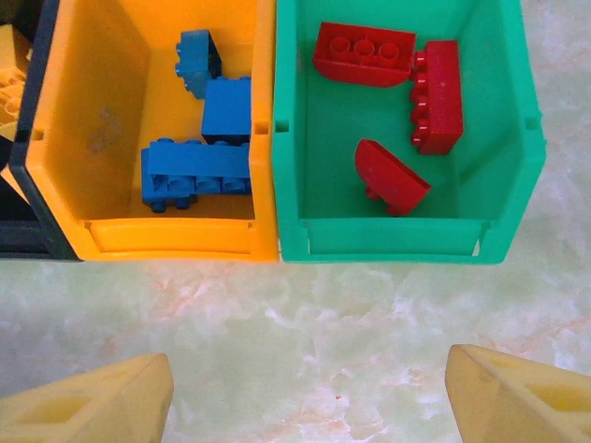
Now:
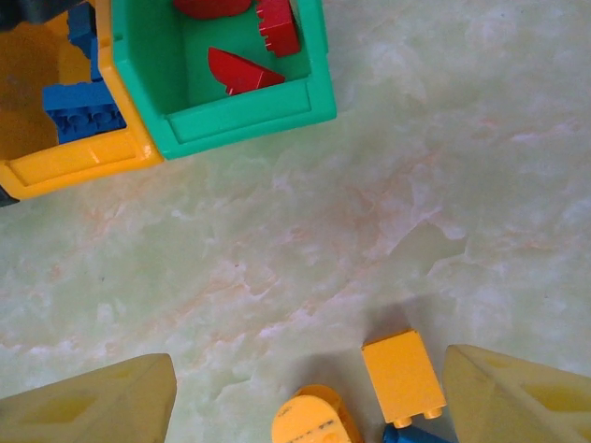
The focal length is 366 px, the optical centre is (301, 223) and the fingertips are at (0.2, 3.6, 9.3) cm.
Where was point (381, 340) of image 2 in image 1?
out of view
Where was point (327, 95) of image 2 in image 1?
[503, 246]
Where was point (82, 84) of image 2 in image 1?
[195, 144]
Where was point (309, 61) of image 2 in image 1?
[506, 207]
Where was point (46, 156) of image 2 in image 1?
[138, 226]
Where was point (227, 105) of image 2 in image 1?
[382, 225]
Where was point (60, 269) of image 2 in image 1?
[115, 345]
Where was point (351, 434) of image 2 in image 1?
out of view
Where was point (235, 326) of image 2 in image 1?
out of view
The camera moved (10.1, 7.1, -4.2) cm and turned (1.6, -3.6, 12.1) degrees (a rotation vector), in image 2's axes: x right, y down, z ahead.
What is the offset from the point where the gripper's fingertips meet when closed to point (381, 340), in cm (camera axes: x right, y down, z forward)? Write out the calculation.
Match in image 1: out of view, so can't triangulate
Depth ≈ 19.3 cm
Right of the camera = (x - centre x) × depth / focal length = (381 - 301) × 19.3 / 366 = 4.2 cm
Down from the camera = (y - centre y) × depth / focal length = (340 - 223) × 19.3 / 366 = 6.2 cm
From the fingertips = (right, down, depth) - fingertips = (4.2, 6.2, 19.3) - (0.2, 3.6, 9.3) = (4.0, 2.6, 10.0) cm
If I closed now, would that point be between the fingertips? no
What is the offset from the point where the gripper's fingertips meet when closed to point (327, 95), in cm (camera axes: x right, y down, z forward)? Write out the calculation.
Match in image 1: (503, 246)
Lens distortion: small
With the camera's turn undone = (503, 246) rotated by (-1.6, 3.6, -12.1) degrees = (536, 210)
Shift in x = 536 - 327 = 209 px
Pixels from centre = 536 - 301 = 235 px
Depth = (focal length × move right - pixels from centre × move ahead) / shift = (366 × 10.1 - 235 × (-4.2)) / 209 = (3696.6 - (-987)) / 209 = 4683.6 / 209 = 22.4 cm
Right of the camera = (x - centre x) × depth / focal length = (327 - 301) × 22.4 / 366 = 1.6 cm
Down from the camera = (y - centre y) × depth / focal length = (95 - 223) × 22.4 / 366 = -7.8 cm
From the fingertips = (right, down, depth) - fingertips = (1.6, -7.8, 22.4) - (0.2, 3.6, 9.3) = (1.4, -11.4, 13.1) cm
If I closed now, would that point be between the fingertips? no
